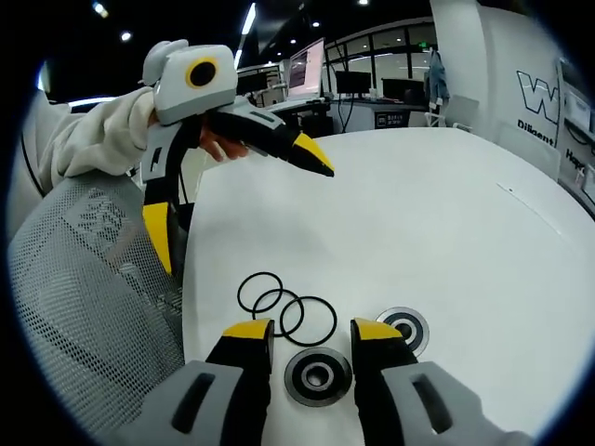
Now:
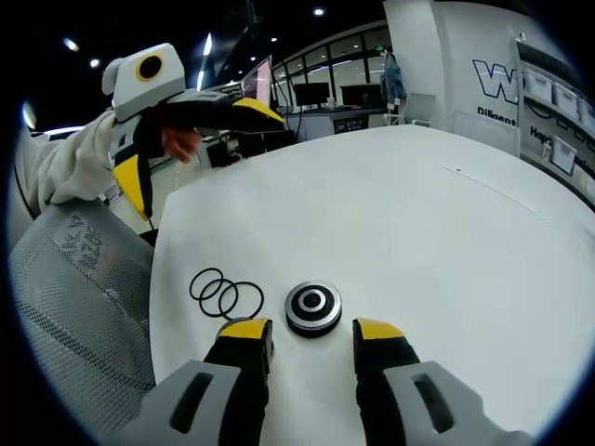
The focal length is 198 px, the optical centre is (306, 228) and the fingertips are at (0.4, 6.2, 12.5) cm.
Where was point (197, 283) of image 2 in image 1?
[248, 290]
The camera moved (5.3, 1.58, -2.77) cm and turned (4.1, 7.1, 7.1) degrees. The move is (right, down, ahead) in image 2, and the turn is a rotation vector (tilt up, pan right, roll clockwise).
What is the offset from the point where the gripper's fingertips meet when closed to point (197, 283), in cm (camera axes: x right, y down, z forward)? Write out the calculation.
Same point in image 1: (248, 290)
Lens distortion: too large to triangulate
Estimated depth ≈ 18.6 cm
Right of the camera ≈ -11.9 cm
Down from the camera ≈ 6.1 cm
Offset = (right, down, depth) - fingertips = (-11.9, 6.1, 18.6) - (0.4, 6.2, 12.5) = (-12.3, -0.1, 6.1) cm
Would the fingertips close on that exact spot? no
